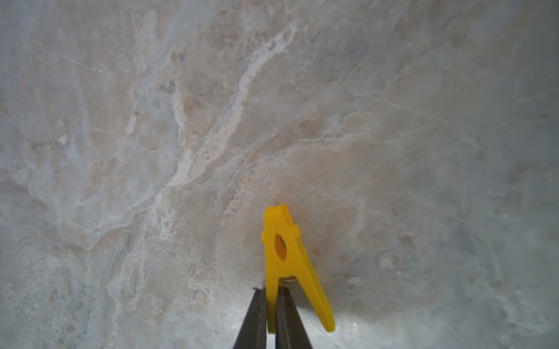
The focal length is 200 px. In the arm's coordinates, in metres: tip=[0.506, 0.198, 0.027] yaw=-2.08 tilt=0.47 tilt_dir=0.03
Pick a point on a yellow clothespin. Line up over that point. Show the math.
Yellow clothespin: pixel (287, 265)
Spot straight below the gripper: (272, 297)
Error right in the picture ≈ 0.009 m
Error up in the picture ≈ 0.019 m
Picture right, in the arm's axes = (cos(yaw), sin(yaw)) = (cos(-2.08), sin(-2.08)) = (-0.487, -0.873)
Picture up, in the arm's axes = (-sin(yaw), cos(yaw)) = (0.873, -0.487)
Move = error right · picture right + error up · picture up = 0.009 · (-0.487, -0.873) + 0.019 · (0.873, -0.487) = (0.012, -0.017) m
Target = tip + move = (0.506, 0.198) + (0.012, -0.017) = (0.518, 0.181) m
Length of the move = √(0.012² + (-0.017)²) = 0.021 m
Lined up already (within 0.02 m)? 0.021 ≥ 0.02, so no
